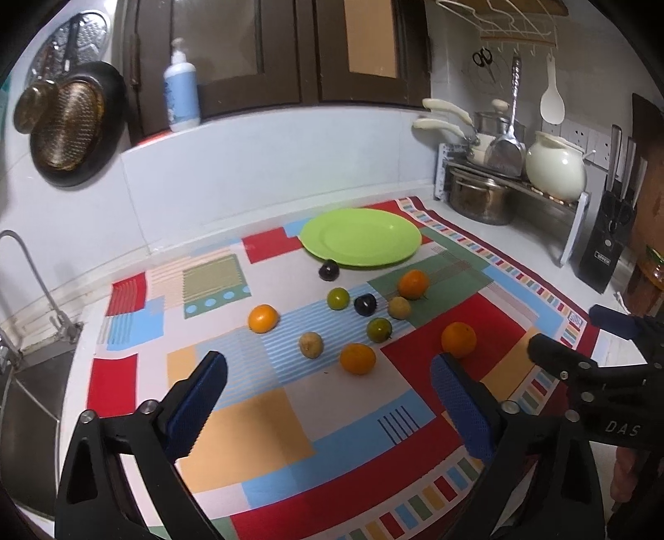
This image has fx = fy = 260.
Which is at a greater distance from the camera, point x=409, y=410 or point x=464, y=212?
Answer: point x=464, y=212
Say the depth of point x=221, y=399.
Answer: 22.1 cm
Which has the larger depth value, point x=349, y=365 or point x=217, y=146?
Answer: point x=217, y=146
Between point x=121, y=293 and point x=220, y=462, which is nearer the lens?
Answer: point x=220, y=462
